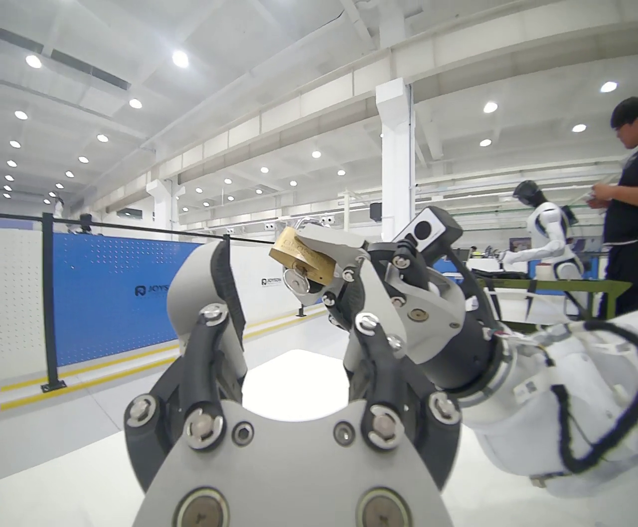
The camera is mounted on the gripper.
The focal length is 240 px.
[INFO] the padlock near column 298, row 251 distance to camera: 0.17 m
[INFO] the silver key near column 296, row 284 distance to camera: 0.19 m
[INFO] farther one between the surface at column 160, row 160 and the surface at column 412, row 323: the surface at column 160, row 160
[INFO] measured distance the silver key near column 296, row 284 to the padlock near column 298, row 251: 0.03 m
